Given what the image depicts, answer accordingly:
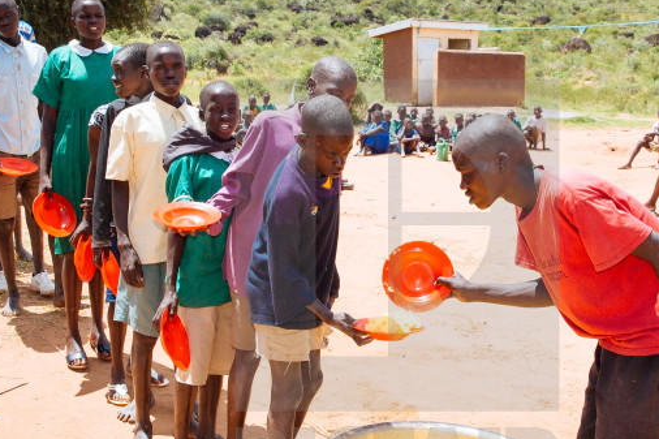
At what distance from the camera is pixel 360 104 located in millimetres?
25155

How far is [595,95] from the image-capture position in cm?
2727

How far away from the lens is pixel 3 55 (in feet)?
19.9

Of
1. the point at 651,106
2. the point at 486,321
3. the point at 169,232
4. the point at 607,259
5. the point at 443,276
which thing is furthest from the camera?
the point at 651,106

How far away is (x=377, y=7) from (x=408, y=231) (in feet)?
124

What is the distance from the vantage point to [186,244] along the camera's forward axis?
3700mm

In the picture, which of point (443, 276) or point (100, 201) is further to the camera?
point (100, 201)

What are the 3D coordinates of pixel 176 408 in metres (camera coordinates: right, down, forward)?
(-0.71, 0.89, 3.86)

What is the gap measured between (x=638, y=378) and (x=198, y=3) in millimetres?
44942

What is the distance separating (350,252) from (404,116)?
11.0m

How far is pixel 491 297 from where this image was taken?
2.85 meters

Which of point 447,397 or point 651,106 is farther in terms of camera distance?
point 651,106

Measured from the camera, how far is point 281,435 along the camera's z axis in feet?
10.8

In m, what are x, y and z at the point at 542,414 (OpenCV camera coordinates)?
(1.22, 1.11, 4.49)

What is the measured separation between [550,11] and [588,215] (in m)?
45.4

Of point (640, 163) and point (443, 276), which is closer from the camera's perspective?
point (443, 276)

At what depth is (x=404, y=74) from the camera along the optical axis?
1077 inches

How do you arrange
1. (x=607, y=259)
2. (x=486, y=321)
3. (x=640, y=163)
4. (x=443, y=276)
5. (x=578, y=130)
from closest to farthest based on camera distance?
(x=607, y=259) → (x=443, y=276) → (x=486, y=321) → (x=640, y=163) → (x=578, y=130)

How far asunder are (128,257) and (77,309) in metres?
1.42

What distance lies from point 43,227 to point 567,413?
11.1ft

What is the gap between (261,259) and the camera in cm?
328

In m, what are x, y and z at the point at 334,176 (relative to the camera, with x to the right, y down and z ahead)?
(0.02, -0.17, 3.24)

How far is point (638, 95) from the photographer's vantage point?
26109 millimetres
